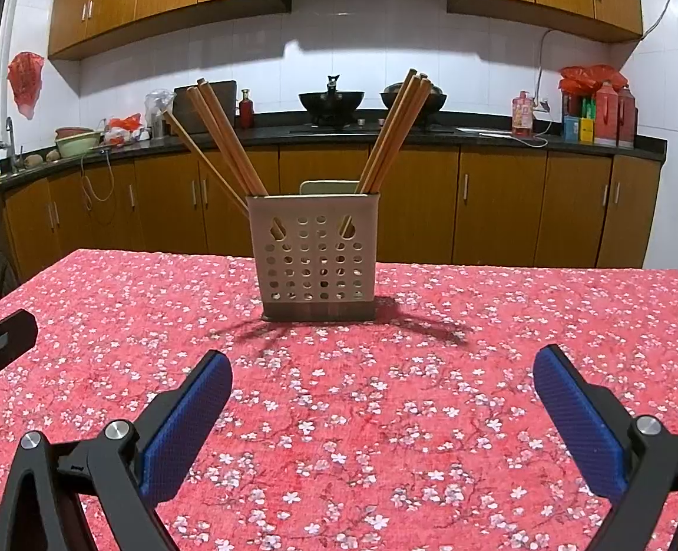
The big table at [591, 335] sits 342 mm from the camera.
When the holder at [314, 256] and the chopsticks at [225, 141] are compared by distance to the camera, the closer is the chopsticks.
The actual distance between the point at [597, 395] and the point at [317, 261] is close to 320 mm.
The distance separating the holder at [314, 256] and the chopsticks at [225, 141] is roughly 145 mm.
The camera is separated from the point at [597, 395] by 72 mm.
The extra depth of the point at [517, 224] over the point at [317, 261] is 1114 mm.
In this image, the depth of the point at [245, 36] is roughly 1730 mm.
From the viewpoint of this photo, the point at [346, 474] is 224 mm away.
